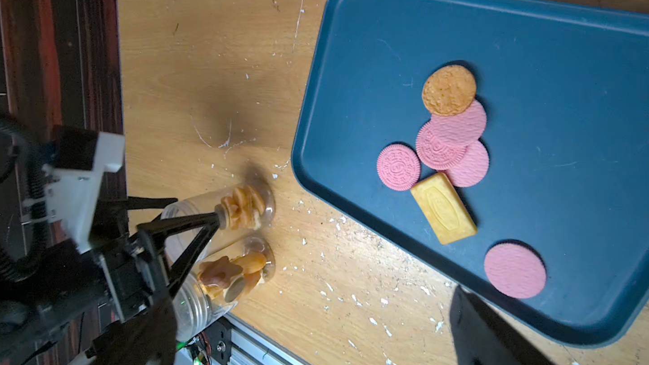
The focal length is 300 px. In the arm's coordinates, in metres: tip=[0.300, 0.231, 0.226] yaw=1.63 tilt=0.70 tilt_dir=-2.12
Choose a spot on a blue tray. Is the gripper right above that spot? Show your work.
Blue tray: at (606, 94)
Spot straight below the gripper: (446, 185)
Offset right in the picture ≈ 0.098 m
Offset up in the picture ≈ 0.070 m
Picture right, in the arm's axes = (cos(yaw), sin(yaw)) = (cos(1.63), sin(1.63)) = (-0.059, 0.998)
Picture up, in the arm's axes = (-sin(yaw), cos(yaw)) = (-0.998, -0.059)
Move = offset right × picture right + offset up × picture up = 0.098 × (-0.059, 0.998) + 0.070 × (-0.998, -0.059) = (-0.076, 0.094) m
Goal = tip + move = (0.300, 0.231) + (-0.076, 0.094) = (0.224, 0.325) m
Length of the move = √((-0.076)² + 0.094²) = 0.121 m
Lined up (within 0.02 m)? 0.121 ≥ 0.02, so no
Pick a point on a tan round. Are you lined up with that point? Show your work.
Tan round: at (450, 85)
Spot straight below the gripper: (446, 185)
Offset right in the picture ≈ -0.001 m
Offset up in the picture ≈ 0.080 m
Picture right, in the arm's axes = (cos(yaw), sin(yaw)) = (cos(1.63), sin(1.63)) = (-0.059, 0.998)
Picture up, in the arm's axes = (-sin(yaw), cos(yaw)) = (-0.998, -0.059)
Move = offset right × picture right + offset up × picture up = -0.001 × (-0.059, 0.998) + 0.080 × (-0.998, -0.059) = (-0.080, -0.006) m
Goal = tip + move = (0.300, 0.231) + (-0.080, -0.006) = (0.220, 0.225) m
Length of the move = √((-0.080)² + (-0.006)²) = 0.080 m
Lined up (within 0.02 m)? 0.080 ≥ 0.02, so no
